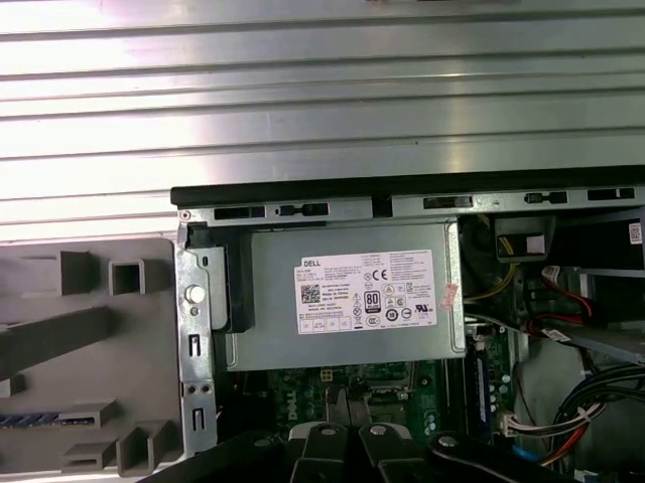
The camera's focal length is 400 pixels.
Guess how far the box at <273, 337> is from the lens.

8.7 in

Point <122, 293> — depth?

13.5 in

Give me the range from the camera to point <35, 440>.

14.3 in

